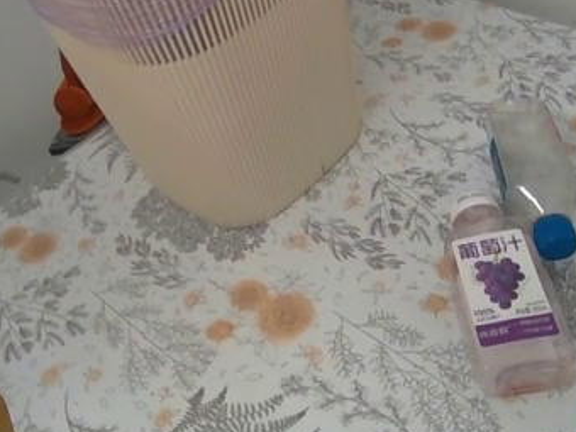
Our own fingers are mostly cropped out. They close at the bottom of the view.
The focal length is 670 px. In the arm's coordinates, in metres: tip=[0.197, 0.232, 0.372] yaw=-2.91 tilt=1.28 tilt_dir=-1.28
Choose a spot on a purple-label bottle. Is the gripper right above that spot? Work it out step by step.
Purple-label bottle: at (509, 310)
Spot straight below the gripper: below the image
Offset right in the image ≈ 0.078 m
Offset up in the image ≈ 0.225 m
Image right, in the arm's axes = (cos(yaw), sin(yaw)) = (cos(-2.91), sin(-2.91)) = (-0.973, -0.230)
Image up, in the arm's axes = (-sin(yaw), cos(yaw)) = (0.230, -0.973)
Move = offset right × image right + offset up × image up = 0.078 × (-0.973, -0.230) + 0.225 × (0.230, -0.973) = (-0.024, -0.237) m
Target = tip + move = (0.197, 0.232) + (-0.024, -0.237) = (0.173, -0.005) m
Distance to move = √((-0.024)² + (-0.237)²) = 0.238 m
Lined up (within 0.02 m)? 0.238 ≥ 0.02, so no
